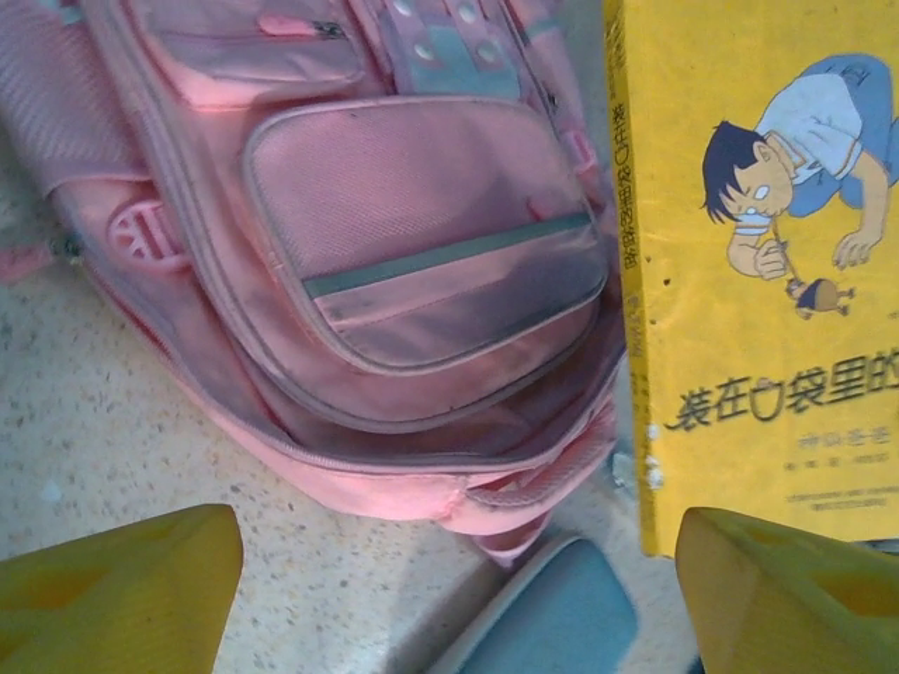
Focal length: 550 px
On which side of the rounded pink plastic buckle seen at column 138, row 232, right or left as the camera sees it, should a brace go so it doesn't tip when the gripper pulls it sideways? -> Right.
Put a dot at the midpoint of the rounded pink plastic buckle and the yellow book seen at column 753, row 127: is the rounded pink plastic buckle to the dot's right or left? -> Left.
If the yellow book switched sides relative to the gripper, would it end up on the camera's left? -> Yes.
